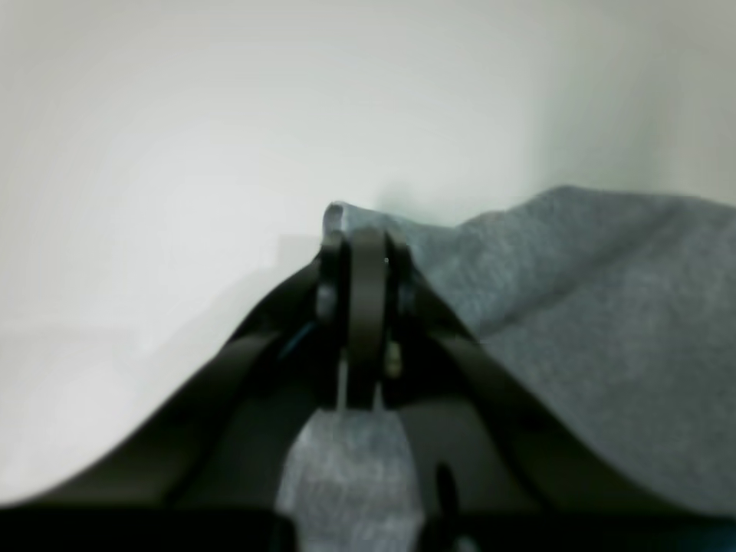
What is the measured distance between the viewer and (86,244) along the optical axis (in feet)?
0.545

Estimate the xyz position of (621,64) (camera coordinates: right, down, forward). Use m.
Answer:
(0.128, -0.107, 0.210)

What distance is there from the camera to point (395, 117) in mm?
191

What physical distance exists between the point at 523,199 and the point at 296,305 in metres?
0.142

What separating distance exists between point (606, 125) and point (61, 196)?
0.248m

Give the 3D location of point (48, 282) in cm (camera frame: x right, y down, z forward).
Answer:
(-12.6, 0.3, 16.2)

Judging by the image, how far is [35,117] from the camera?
17.0cm

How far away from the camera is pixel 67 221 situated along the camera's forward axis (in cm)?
16.6

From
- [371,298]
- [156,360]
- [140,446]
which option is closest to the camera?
[140,446]

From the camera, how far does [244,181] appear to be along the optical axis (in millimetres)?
178

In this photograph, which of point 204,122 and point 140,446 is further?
point 204,122

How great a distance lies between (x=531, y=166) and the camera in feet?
0.642

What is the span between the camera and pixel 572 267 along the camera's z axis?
172 millimetres

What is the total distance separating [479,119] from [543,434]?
168mm

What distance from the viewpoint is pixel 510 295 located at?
167 millimetres

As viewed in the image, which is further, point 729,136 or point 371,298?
point 729,136

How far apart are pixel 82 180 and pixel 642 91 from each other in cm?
26.4
